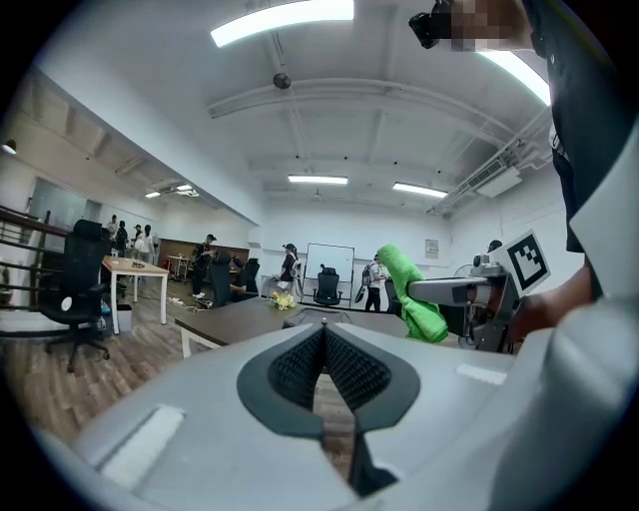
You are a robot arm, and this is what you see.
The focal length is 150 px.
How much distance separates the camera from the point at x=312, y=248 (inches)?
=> 148.6 in
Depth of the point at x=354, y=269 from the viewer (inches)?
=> 153.6 in
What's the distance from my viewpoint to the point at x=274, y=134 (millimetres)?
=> 2332 mm
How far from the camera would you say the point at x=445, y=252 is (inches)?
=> 144.6 in
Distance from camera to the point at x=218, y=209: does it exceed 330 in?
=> No
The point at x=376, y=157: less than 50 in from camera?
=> No
